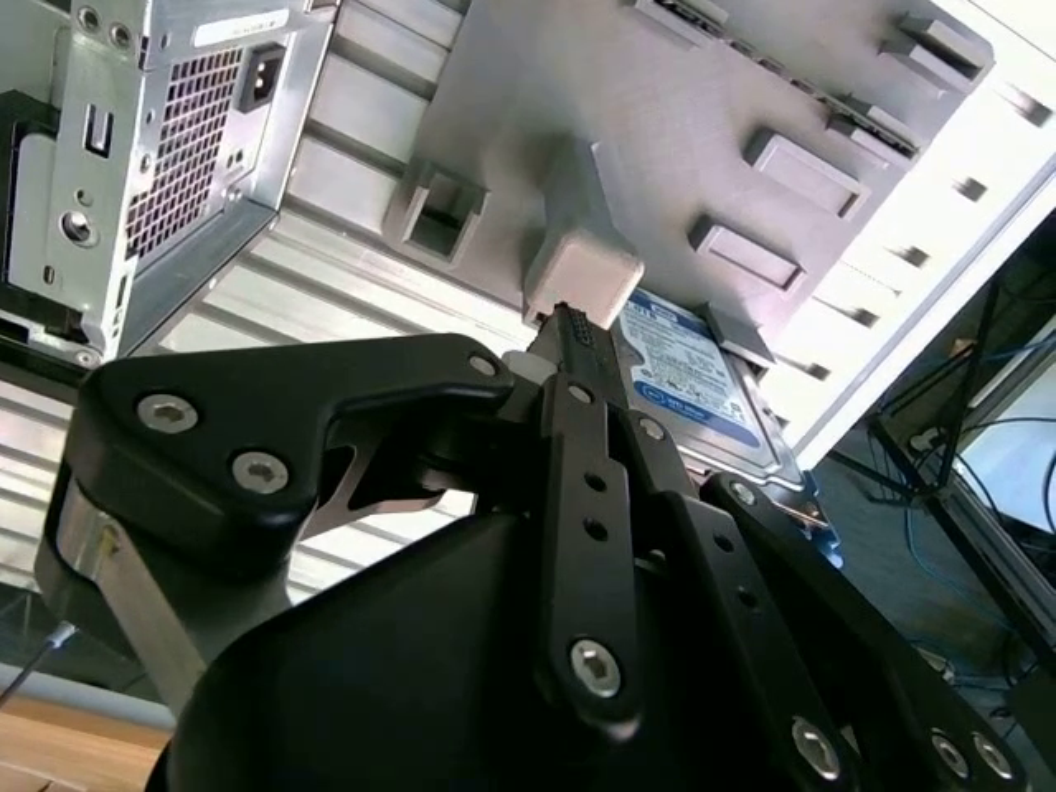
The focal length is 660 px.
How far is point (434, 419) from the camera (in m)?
0.107
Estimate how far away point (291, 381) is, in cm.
8.9
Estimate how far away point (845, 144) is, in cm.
30.5
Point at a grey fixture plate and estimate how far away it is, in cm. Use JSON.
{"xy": [540, 73], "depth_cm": 29.2}
